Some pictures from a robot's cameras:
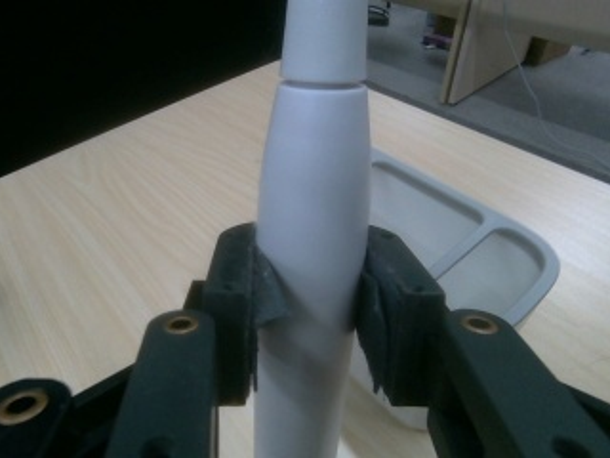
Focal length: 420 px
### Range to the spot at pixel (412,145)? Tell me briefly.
About 17.6 in from the camera.

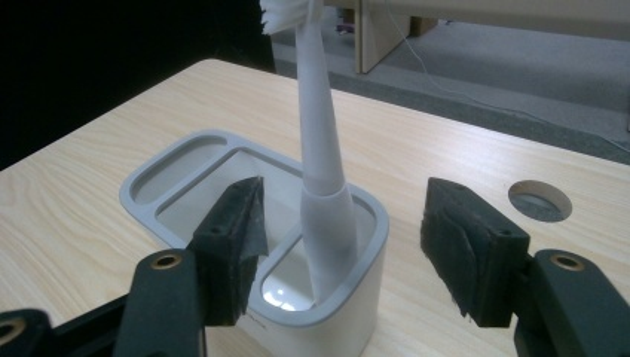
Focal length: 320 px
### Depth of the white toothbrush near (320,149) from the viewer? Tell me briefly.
Estimated at 4.2 in.

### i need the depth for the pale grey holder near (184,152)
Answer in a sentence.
It's about 8.2 in away.

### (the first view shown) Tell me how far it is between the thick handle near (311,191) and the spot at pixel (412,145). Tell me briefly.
Estimated: 15.3 in.

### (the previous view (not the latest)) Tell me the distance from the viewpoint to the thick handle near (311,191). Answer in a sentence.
It's roughly 3.2 in from the lens.

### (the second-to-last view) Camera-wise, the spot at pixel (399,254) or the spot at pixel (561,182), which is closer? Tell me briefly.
Going with the spot at pixel (399,254).

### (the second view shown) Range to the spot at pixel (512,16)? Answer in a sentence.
It's about 45.5 in away.

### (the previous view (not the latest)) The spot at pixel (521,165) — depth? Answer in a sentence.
That's 16.5 in.

